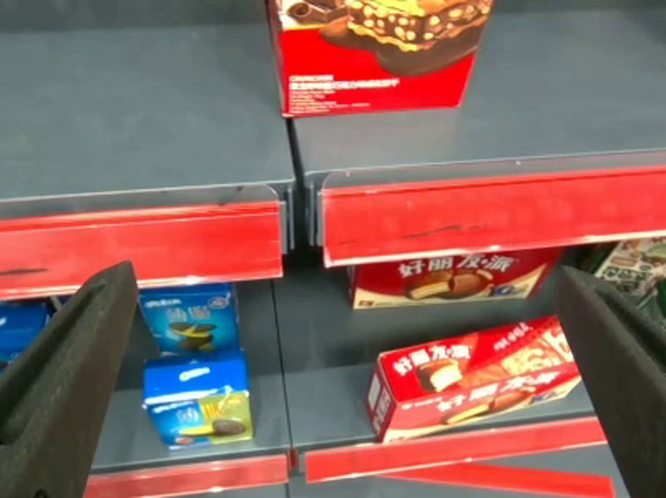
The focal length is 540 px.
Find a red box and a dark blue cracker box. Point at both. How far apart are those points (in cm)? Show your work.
Red box: at (465, 379), depth: about 57.2 cm
Dark blue cracker box: at (196, 387), depth: about 53.1 cm
Gap in the image plane: about 27.5 cm
Depth gap = 57.2 - 53.1 = 4.1 cm
Total distance = sqrt(gap in the image plane^2 + depth gap^2) = sqrt(27.5^2 + 4.1^2) = 27.8 cm
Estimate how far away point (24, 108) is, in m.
0.29
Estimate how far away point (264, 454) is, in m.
0.64
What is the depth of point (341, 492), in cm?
99.9
